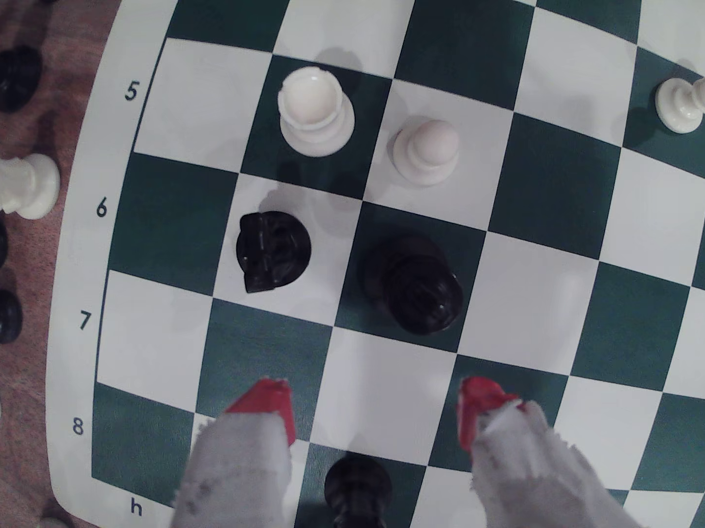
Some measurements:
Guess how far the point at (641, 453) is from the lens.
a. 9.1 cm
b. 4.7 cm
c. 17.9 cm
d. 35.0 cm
c
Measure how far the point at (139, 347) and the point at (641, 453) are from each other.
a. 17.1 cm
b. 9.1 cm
a
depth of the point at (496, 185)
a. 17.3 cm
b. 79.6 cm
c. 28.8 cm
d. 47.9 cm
a
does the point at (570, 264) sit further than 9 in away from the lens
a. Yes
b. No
b
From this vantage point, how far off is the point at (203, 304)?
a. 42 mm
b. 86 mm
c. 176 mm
c
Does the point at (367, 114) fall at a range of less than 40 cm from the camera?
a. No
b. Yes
b
